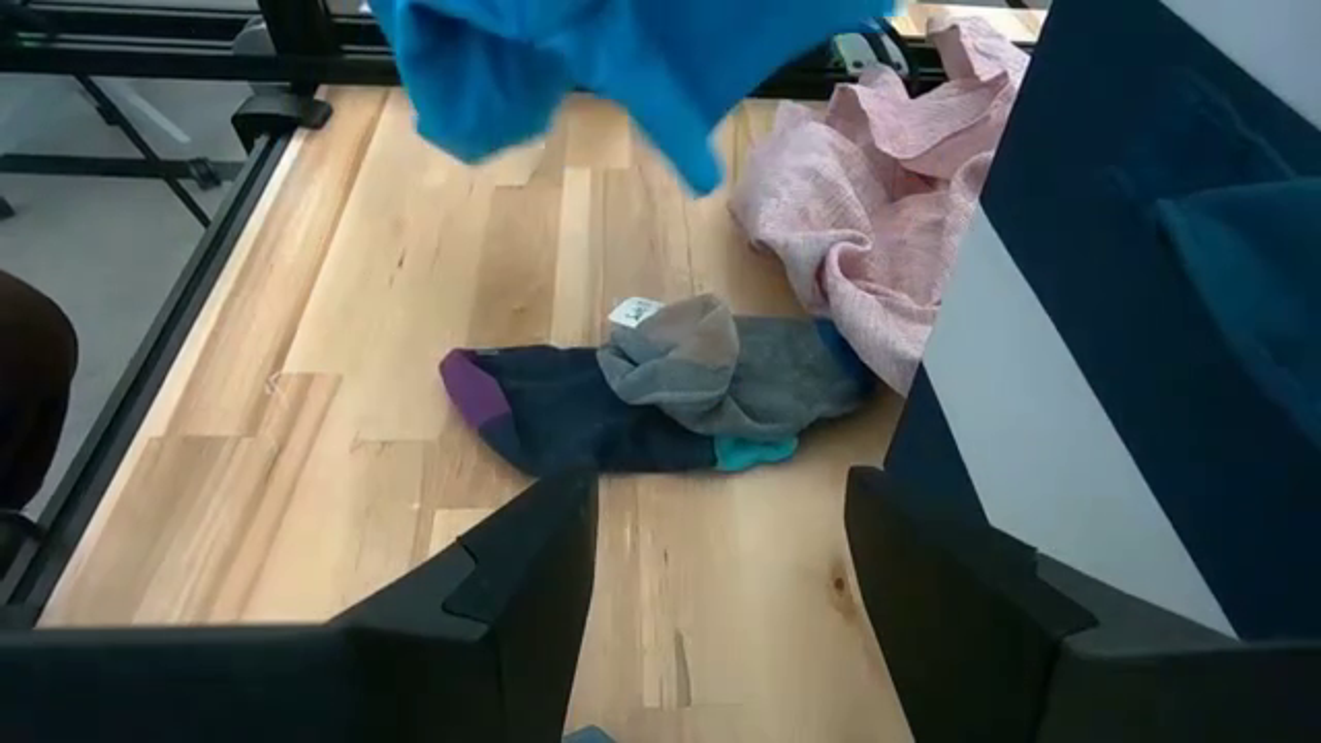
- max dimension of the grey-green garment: 12.2 centimeters
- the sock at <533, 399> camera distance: 31.7 centimeters
